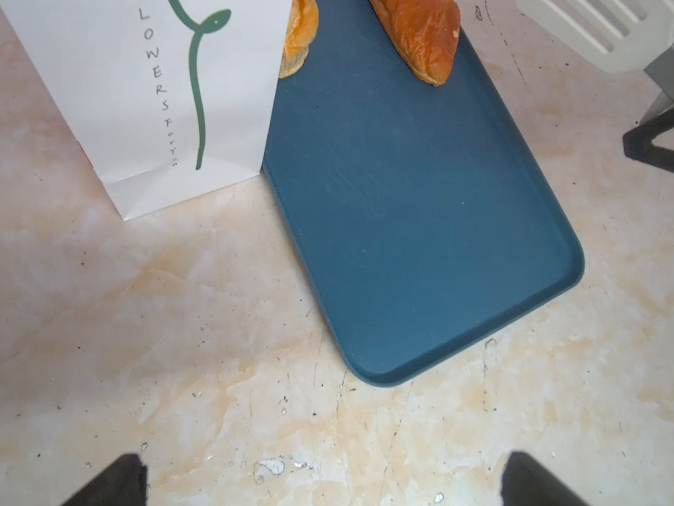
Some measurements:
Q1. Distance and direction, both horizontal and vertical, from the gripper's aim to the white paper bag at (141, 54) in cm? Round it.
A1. 8 centimetres to the left, then 9 centimetres up

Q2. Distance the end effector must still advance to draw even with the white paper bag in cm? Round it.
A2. 12 centimetres

